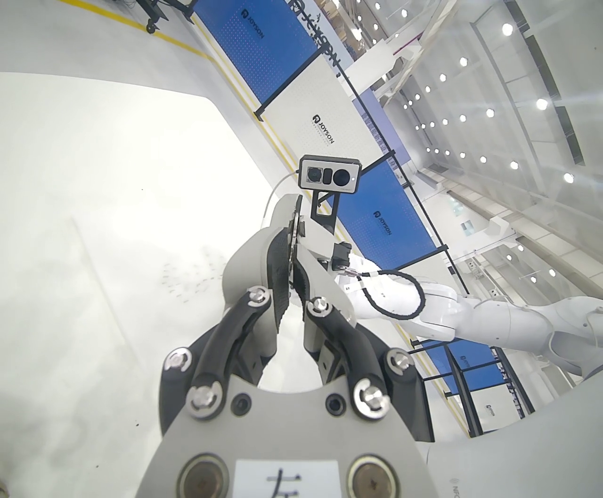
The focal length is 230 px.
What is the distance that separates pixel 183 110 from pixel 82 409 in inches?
21.85

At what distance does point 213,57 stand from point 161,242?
3.310 metres

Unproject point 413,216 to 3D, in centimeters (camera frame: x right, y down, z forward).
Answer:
(152.2, -41.1, 282.3)

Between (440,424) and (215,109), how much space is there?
4500mm

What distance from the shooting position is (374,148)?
2636 mm

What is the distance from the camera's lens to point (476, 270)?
5.088m

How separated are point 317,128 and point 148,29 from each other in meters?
1.854

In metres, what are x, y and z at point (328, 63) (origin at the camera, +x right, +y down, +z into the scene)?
(0.393, -2.055, 2.411)

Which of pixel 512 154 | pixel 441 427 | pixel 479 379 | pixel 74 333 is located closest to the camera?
pixel 74 333

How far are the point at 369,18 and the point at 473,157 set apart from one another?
4096 millimetres

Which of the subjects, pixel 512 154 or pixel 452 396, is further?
pixel 512 154

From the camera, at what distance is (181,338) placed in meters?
0.284

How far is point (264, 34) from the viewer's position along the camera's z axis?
244.6 cm

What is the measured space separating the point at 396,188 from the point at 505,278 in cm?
437.5

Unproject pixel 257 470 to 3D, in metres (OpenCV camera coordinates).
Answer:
(-0.008, 0.049, 0.047)

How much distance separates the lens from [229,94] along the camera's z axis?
8.184ft

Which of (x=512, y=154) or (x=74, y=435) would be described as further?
(x=512, y=154)

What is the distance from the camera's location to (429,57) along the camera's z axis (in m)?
4.685

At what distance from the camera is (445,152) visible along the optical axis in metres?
5.943

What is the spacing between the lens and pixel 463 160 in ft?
18.252

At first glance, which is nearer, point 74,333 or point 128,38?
point 74,333

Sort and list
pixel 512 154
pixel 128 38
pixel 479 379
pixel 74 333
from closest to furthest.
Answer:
1. pixel 74 333
2. pixel 128 38
3. pixel 479 379
4. pixel 512 154

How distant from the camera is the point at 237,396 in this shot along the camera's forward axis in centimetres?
5.9
